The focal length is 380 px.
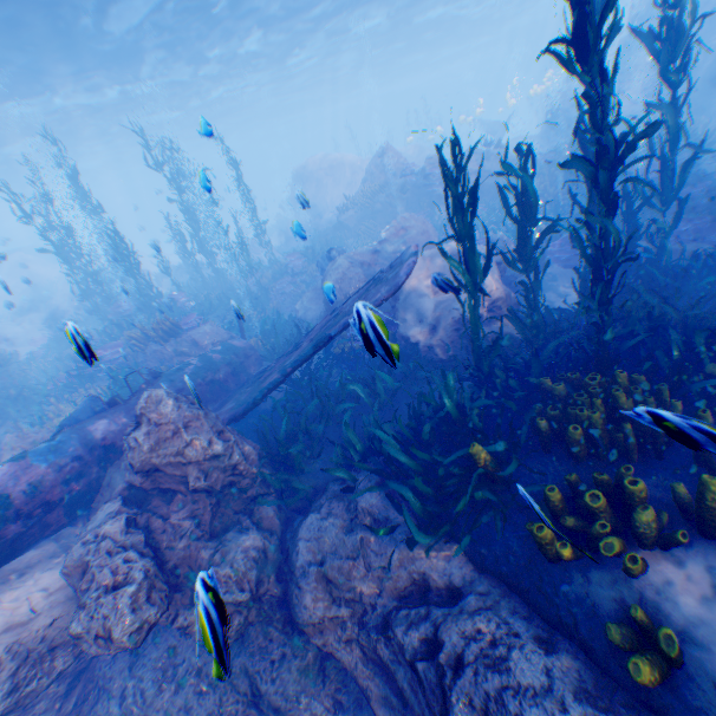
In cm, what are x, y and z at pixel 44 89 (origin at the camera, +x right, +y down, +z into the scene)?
(-1750, -1497, 2135)

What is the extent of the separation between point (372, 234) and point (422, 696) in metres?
18.9

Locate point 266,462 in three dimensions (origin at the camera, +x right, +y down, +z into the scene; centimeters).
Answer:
(-163, 187, 671)

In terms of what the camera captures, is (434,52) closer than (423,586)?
No

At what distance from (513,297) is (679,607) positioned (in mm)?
6576

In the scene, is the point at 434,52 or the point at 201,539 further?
the point at 434,52

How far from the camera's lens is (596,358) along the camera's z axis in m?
5.13

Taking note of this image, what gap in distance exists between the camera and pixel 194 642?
18.9 ft

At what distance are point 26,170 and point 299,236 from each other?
147 feet

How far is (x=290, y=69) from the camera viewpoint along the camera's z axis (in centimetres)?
3308

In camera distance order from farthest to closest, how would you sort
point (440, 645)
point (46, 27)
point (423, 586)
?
point (46, 27)
point (423, 586)
point (440, 645)

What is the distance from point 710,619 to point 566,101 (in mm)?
29718

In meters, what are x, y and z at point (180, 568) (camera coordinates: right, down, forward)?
(-2.48, 2.95, 5.22)

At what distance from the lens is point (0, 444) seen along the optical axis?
11.8m

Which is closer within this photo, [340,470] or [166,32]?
[340,470]

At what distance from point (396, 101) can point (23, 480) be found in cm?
9436

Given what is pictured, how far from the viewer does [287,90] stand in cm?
4020

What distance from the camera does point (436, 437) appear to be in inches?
226

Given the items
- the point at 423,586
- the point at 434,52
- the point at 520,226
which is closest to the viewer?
the point at 423,586

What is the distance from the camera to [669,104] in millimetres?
6456

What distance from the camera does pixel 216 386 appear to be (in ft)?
31.0

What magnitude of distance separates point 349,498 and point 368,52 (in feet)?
143

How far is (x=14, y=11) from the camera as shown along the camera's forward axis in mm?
14338
